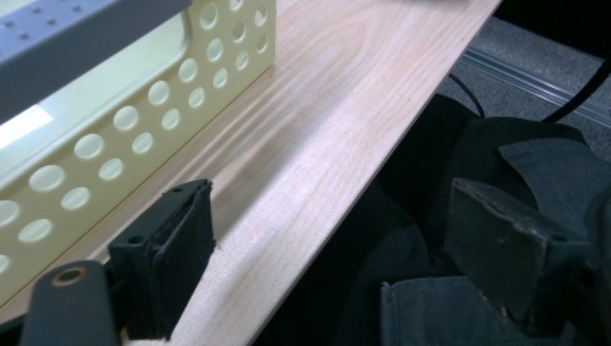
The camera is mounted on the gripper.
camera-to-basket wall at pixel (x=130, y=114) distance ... 11 centimetres
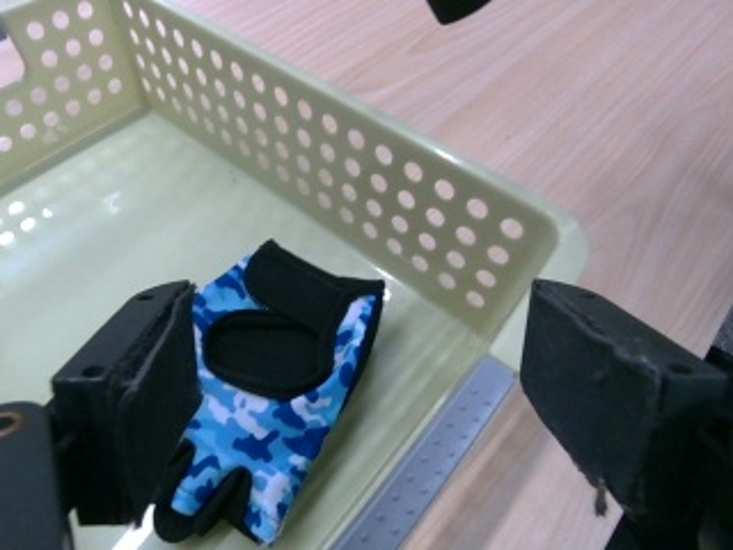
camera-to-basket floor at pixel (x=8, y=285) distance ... 23 centimetres
